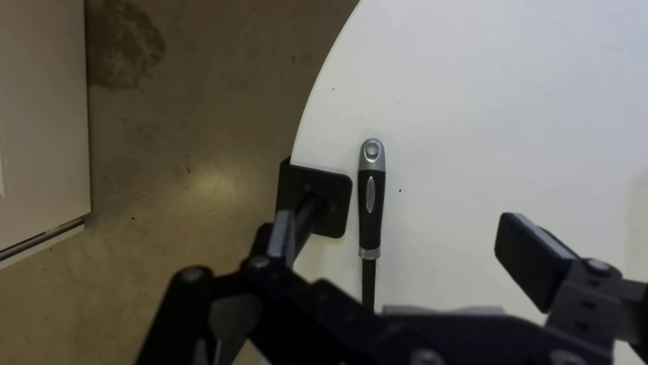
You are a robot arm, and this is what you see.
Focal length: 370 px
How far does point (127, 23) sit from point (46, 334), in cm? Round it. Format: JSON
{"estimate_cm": 138}

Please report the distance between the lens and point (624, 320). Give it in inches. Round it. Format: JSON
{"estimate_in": 4}

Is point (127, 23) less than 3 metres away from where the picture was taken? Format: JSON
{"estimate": true}

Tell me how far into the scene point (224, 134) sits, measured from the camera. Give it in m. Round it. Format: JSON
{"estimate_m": 1.24}

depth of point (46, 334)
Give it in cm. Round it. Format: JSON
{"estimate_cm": 163}

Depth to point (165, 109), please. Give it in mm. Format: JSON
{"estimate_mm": 1256}

